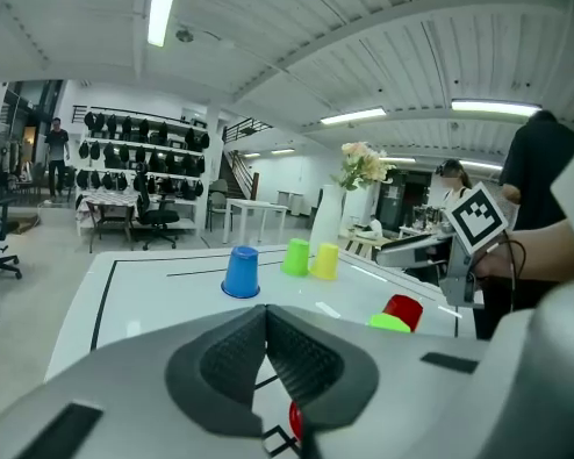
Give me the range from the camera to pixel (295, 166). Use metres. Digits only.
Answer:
5.02
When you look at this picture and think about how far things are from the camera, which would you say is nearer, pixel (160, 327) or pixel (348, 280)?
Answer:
pixel (160, 327)
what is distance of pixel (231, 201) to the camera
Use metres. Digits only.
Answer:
2.57
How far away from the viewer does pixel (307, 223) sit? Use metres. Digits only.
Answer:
5.15
